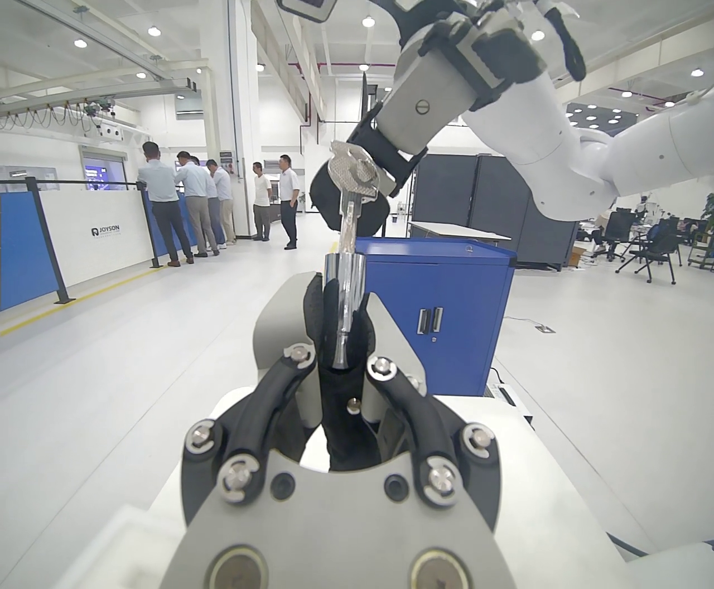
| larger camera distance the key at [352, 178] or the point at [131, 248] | point at [131, 248] |
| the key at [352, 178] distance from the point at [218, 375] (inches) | 67.1 |
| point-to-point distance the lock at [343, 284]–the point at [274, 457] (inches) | 2.7 |
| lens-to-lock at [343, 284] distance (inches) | 4.4 |
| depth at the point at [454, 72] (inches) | 5.4 |
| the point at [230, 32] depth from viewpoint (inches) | 162.8 |
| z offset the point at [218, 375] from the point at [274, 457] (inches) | 59.5 |
